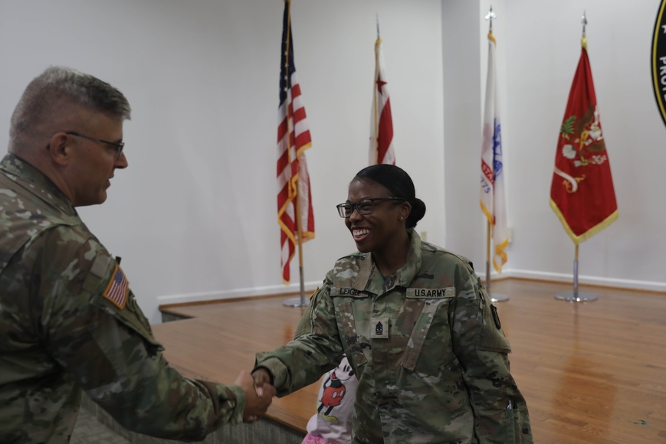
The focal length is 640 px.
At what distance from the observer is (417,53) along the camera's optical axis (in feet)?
21.4

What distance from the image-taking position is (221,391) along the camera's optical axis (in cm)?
138

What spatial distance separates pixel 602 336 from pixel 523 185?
2.75 meters

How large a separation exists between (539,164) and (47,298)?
5.79m

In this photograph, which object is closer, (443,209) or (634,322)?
(634,322)

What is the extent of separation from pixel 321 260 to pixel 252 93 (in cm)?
166

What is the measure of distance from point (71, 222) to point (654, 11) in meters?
5.44

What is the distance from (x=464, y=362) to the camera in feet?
4.98

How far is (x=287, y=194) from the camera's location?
202 inches

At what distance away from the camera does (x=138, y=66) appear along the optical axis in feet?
16.6

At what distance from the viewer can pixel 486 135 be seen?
549 cm

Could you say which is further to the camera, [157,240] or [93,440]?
[157,240]

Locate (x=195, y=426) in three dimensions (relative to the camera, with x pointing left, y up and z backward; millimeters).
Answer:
(271, -404, -1247)

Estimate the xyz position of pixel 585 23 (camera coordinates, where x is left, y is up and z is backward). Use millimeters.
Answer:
(-2214, 1740, -5559)

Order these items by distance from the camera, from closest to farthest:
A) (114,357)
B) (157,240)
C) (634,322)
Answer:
(114,357), (634,322), (157,240)

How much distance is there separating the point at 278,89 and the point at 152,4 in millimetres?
1218

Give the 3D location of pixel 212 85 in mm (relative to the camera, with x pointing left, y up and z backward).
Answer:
(1017, 1156, -5410)

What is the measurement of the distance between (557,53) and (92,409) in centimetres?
499

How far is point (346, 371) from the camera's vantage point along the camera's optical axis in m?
1.85

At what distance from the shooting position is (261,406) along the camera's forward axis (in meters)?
1.49

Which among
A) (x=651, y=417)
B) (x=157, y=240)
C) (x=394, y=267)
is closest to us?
(x=394, y=267)

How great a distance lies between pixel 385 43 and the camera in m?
6.38
